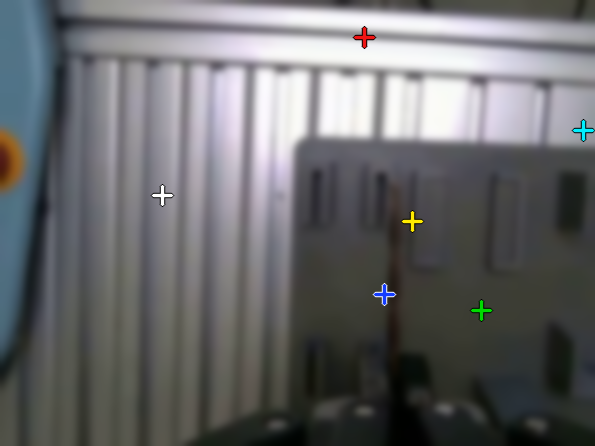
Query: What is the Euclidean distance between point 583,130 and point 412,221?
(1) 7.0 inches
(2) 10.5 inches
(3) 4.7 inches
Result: 3
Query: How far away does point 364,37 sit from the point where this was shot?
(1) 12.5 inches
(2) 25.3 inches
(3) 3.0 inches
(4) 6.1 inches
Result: 1
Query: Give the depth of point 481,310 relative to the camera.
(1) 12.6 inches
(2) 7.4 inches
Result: 1
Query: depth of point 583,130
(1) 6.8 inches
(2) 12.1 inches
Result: 2
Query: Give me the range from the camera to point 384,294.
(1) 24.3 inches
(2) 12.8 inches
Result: 2
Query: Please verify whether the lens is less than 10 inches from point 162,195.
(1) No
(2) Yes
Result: 1
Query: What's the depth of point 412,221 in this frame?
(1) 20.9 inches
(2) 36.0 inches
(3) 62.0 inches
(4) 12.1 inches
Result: 4
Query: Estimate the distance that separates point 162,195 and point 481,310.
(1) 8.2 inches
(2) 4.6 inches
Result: 1
